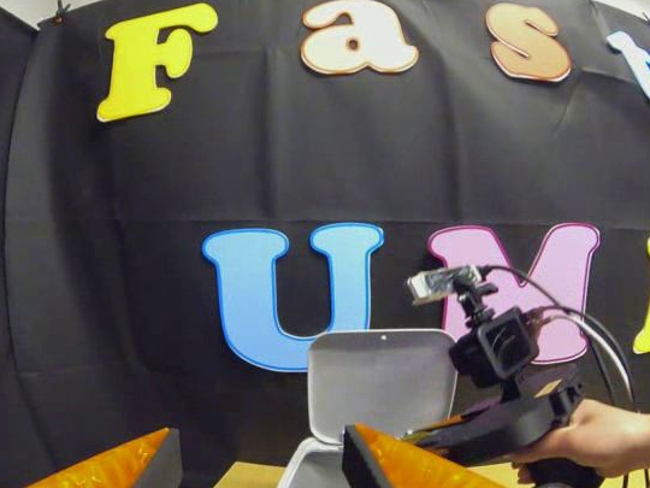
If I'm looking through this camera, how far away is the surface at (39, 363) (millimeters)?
598 mm from the camera.

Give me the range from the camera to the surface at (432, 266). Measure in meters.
Somewhere near 0.676 m.

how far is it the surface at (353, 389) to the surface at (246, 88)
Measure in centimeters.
Looks like 64.7 cm.

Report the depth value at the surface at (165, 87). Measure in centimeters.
Around 72.2 cm.

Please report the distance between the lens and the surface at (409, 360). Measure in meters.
Maybe 0.453 m.

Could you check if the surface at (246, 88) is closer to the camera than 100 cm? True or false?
true

